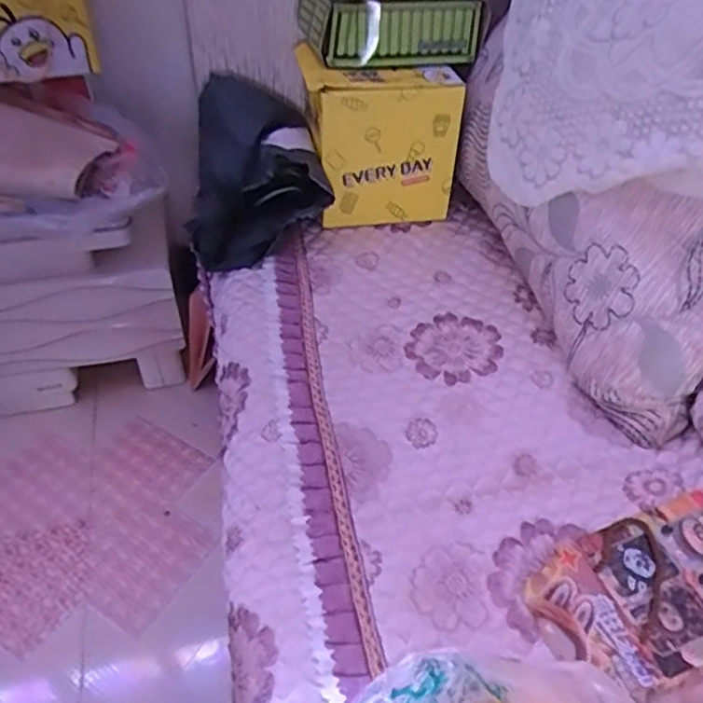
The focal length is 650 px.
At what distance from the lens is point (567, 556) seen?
598 mm

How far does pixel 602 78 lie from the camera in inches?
27.80

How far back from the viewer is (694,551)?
597 millimetres

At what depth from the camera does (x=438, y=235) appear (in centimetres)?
100.2

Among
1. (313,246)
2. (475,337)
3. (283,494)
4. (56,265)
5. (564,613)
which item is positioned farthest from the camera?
(56,265)

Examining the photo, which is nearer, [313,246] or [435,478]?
[435,478]

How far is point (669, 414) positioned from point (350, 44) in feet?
2.065

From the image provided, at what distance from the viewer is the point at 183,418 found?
4.213 feet

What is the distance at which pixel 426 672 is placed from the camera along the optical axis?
443mm

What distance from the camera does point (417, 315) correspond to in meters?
0.876

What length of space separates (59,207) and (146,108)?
336 millimetres

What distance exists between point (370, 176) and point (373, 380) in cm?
32.9

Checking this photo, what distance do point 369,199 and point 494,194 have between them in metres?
0.197

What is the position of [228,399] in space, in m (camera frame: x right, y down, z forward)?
(-0.154, 0.060, 0.810)

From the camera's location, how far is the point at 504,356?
2.702 ft

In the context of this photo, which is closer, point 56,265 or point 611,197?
point 611,197

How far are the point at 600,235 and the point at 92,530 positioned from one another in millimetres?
937

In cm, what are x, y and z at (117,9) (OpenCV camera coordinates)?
(-35.3, -51.7, 97.8)

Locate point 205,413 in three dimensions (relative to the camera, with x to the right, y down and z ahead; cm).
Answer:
(-29.0, 12.3, 128.4)

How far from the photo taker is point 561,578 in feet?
1.937

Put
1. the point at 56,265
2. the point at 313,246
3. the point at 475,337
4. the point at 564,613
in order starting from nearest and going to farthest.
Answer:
the point at 564,613 < the point at 475,337 < the point at 313,246 < the point at 56,265

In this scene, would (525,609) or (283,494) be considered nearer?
(525,609)

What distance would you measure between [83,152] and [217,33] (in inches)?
11.12
